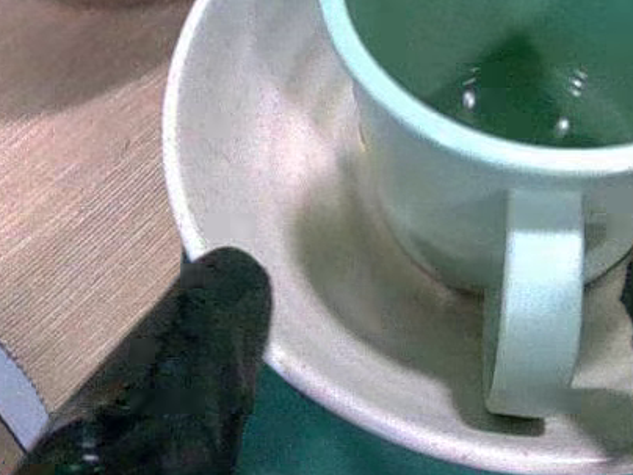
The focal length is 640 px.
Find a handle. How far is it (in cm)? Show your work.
Pixel: (533, 312)
Edges: (529, 416), (537, 192)
Size in the image = √((537 − 529)² + (416 − 192)²) = 224 px
Physical size ≈ 3.8 cm
Distance = focal length × physical size ÷ size in the image = 640 × 3.8 ÷ 224 = 10.9 cm
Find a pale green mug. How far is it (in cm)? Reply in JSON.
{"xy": [553, 30], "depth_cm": 16.4}
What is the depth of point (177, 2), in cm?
21.5
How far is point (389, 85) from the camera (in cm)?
10.3
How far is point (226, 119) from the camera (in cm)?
14.0
